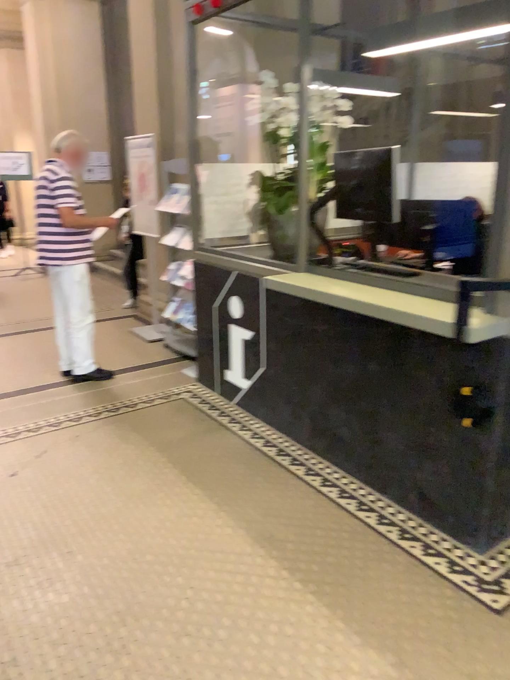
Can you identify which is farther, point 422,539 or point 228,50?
point 228,50

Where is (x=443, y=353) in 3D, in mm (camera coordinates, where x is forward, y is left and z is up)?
(2293, -762, -62)

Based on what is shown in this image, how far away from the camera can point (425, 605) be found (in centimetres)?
202

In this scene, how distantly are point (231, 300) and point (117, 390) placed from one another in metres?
1.13

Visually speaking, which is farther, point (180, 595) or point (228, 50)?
point (228, 50)

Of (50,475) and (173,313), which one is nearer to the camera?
(50,475)

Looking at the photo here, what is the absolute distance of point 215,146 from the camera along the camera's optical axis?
4.55 metres

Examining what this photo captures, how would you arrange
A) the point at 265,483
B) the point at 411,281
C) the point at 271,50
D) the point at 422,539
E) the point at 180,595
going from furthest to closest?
the point at 271,50 > the point at 265,483 > the point at 411,281 > the point at 422,539 > the point at 180,595

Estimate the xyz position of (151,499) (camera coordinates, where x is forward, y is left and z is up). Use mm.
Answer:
(2699, 500, -771)

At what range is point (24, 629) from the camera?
76.3 inches

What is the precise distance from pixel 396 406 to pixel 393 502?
0.46 metres

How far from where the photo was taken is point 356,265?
3.12 meters

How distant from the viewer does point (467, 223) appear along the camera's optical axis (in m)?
3.73

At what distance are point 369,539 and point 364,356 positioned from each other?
2.70 feet

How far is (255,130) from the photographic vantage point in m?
4.41

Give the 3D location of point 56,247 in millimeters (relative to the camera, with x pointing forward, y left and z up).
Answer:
(3938, 1397, 634)

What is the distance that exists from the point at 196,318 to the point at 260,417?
2.93 feet

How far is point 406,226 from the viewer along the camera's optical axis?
392cm

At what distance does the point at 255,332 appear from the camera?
350cm

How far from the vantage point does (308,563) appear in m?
2.25

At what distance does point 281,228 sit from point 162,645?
90.3 inches

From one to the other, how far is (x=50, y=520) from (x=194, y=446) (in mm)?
918

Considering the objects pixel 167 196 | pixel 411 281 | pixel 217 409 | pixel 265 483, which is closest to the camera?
pixel 411 281
